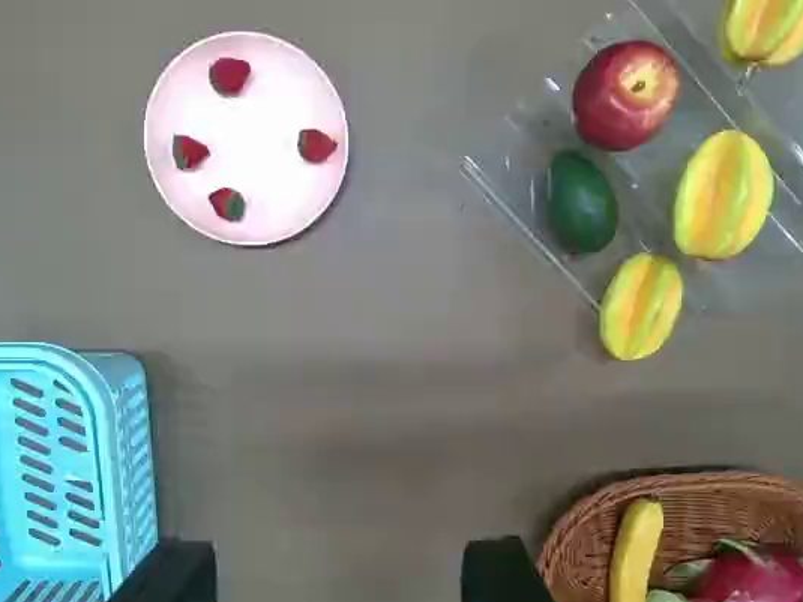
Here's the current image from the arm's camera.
To fit around the star fruits at pixel (640, 307), the fingers should spread seven centimetres.
Based on the photo, the length of the star fruits at pixel (640, 307) is estimated at ten centimetres.
The camera's distance to the star fruits at pixel (640, 307) comes out to fifty-four centimetres.
